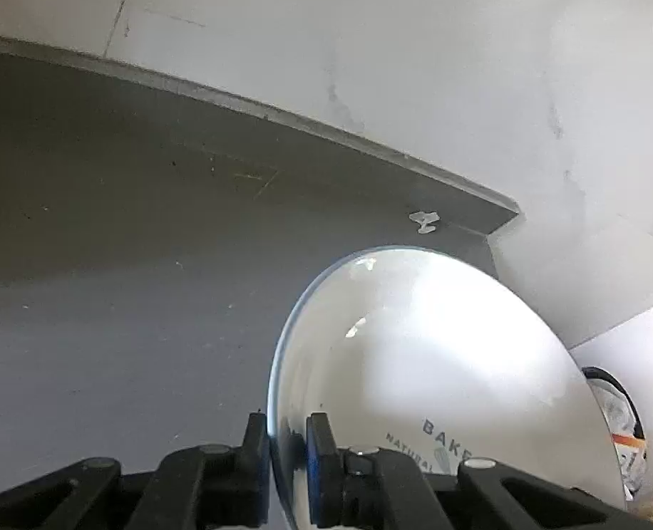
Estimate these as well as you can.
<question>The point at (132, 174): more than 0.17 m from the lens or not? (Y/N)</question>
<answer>Y</answer>
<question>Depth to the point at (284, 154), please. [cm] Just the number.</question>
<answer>42.1</answer>
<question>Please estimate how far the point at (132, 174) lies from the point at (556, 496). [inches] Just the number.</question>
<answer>13.5</answer>
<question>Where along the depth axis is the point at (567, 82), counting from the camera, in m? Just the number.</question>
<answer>0.404</answer>
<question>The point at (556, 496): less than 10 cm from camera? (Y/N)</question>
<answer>Y</answer>
